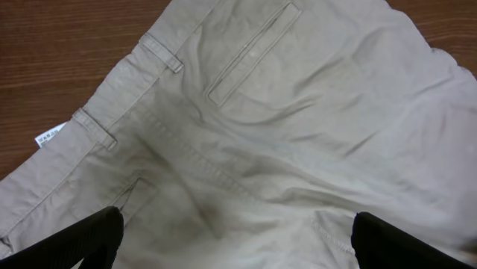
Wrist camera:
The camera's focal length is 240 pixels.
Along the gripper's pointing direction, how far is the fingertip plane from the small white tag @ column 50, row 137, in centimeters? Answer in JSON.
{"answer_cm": 16.0}
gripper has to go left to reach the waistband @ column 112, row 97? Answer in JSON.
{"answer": true}
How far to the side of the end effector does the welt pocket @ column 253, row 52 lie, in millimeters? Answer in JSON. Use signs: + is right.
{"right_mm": 17}
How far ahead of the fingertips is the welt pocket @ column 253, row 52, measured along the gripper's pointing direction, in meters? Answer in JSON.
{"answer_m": 0.231}
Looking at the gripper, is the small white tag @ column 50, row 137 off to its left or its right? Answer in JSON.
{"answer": "left"}
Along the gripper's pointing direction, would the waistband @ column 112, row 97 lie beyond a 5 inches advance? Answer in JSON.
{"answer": true}
